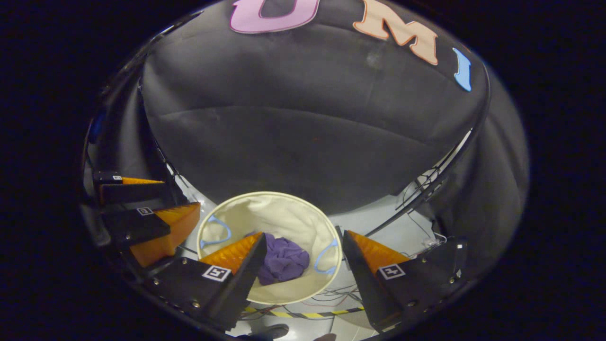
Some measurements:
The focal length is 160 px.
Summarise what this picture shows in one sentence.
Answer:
A wide-angle view shows black and orange gripper fingers around a cream basket holding crumpled purple fabric, in front of a black cloth backdrop with colourful letters.
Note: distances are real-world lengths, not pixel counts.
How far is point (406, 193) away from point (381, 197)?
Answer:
roughly 0.614 meters
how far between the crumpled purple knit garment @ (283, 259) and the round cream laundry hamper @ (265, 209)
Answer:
Just about 0.243 meters.
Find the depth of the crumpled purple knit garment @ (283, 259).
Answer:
I'd estimate 0.480 meters.
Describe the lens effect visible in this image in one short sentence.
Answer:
The view has strong fisheye distortion, with dark areas around its edges.
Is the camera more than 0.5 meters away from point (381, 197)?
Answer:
yes
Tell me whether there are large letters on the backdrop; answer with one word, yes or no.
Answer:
Yes
